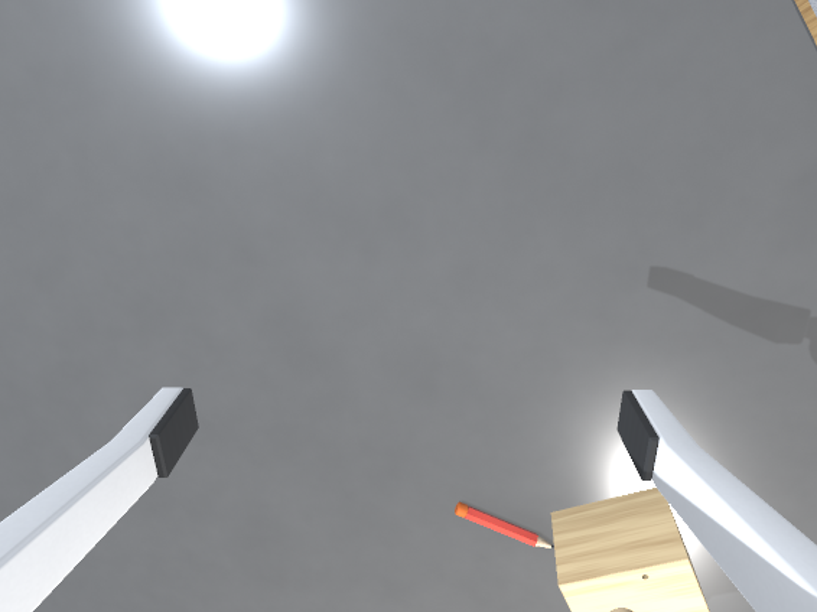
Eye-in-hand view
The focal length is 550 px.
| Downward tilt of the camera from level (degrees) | 63° |
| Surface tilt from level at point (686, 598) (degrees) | 0° |
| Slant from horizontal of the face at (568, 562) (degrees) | 90° |
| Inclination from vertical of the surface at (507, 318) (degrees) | 90° |
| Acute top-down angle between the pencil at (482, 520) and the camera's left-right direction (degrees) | 21° |
